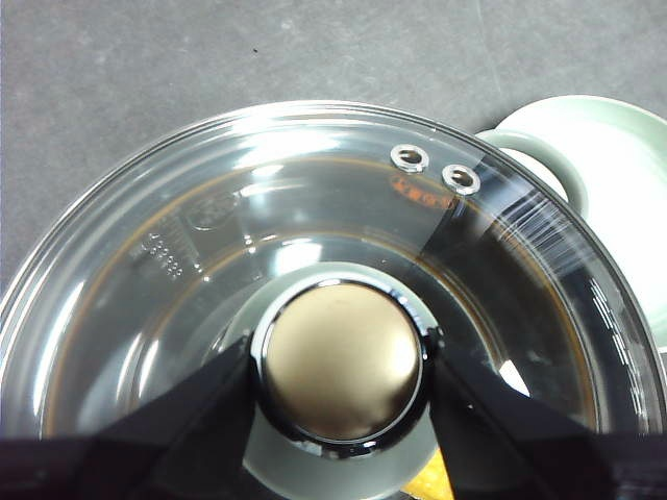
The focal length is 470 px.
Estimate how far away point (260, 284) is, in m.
0.200
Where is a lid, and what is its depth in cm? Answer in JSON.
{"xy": [263, 193], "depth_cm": 19.4}
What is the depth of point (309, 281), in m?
0.116
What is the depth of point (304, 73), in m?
0.399
